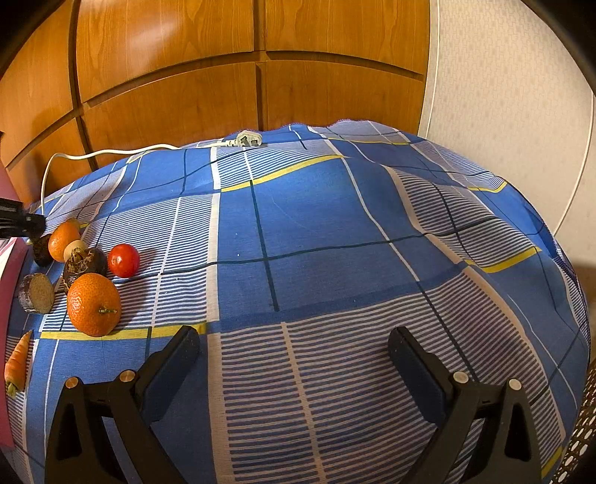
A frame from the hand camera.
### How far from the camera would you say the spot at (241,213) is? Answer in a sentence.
In camera coordinates, the spot at (241,213) has a depth of 194 mm.

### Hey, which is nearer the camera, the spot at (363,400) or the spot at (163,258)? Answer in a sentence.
Between the spot at (363,400) and the spot at (163,258), the lens is nearest to the spot at (363,400).

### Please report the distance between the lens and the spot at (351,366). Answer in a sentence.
From where the picture was taken, the spot at (351,366) is about 102 mm away.

